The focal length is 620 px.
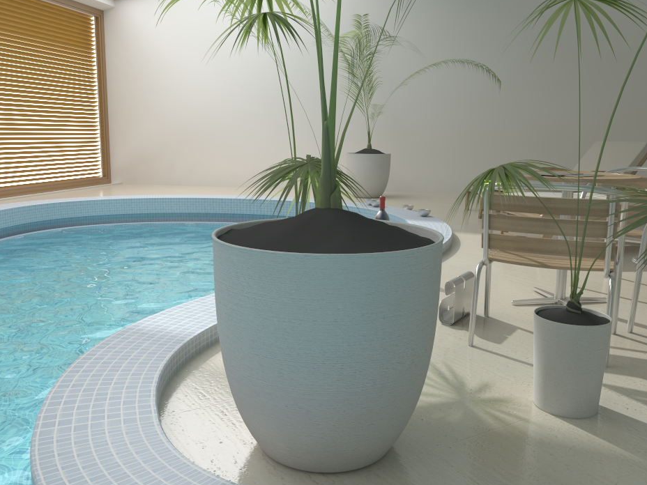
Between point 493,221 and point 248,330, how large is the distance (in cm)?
153

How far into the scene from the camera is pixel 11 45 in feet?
29.1

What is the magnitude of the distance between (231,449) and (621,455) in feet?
3.77

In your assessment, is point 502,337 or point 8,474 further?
point 502,337

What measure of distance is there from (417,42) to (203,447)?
8.74 m

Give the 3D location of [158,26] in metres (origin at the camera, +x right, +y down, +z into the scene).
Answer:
(-2.81, -3.69, 10.45)

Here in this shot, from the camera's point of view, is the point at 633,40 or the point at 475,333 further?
the point at 633,40

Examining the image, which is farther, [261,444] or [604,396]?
[604,396]

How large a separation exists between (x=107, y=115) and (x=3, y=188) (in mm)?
2835

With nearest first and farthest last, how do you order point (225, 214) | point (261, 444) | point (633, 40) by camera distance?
point (261, 444) → point (225, 214) → point (633, 40)

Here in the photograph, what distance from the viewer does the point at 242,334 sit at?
1.60 m

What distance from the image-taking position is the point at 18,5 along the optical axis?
355 inches

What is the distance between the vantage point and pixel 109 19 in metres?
10.6

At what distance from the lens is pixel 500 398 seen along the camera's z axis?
7.31ft

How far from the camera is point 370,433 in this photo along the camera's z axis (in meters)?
1.63

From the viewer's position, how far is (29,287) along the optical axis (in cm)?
471

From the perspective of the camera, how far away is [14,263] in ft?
18.3

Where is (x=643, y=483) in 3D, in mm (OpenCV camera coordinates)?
(865, 652, 1696)

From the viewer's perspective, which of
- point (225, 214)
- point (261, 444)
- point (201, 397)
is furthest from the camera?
point (225, 214)

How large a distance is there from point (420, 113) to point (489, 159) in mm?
1286

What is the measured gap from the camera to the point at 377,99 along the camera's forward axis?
32.3 ft

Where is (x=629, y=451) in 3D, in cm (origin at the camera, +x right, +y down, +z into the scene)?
(91, 62, 187)

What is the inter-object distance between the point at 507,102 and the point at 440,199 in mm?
1915
